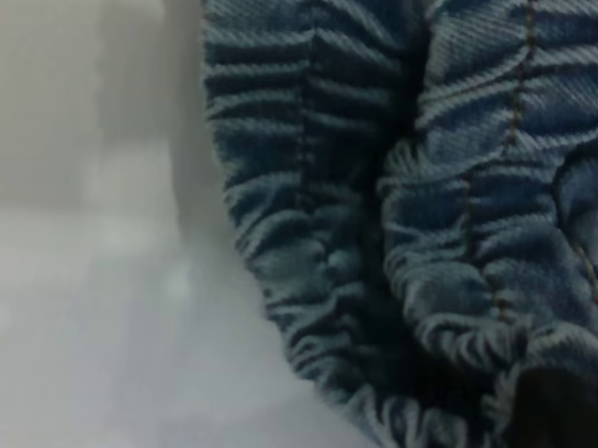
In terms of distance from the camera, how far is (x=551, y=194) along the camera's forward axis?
14.9 cm

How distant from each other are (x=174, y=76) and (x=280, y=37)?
24 mm

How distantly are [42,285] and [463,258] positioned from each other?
74 mm

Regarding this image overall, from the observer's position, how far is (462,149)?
0.142 meters

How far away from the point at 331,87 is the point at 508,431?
64 millimetres

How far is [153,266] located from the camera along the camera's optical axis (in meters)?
0.156

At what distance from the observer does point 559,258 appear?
0.144 meters

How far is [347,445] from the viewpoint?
17.8 cm

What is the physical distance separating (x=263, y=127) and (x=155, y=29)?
29 millimetres

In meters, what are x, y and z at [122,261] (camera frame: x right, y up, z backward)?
(-0.033, -0.007, -0.153)

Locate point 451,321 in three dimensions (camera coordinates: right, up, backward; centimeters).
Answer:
(2.5, -1.6, -13.6)

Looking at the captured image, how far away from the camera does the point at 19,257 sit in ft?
0.475

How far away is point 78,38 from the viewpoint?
0.146 m

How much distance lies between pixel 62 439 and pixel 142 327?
0.081 feet

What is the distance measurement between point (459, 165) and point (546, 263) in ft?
0.073

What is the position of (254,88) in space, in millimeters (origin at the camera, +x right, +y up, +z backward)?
(-8, 23, -143)

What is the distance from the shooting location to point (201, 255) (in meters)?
0.160

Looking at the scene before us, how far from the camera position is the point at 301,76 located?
144 millimetres
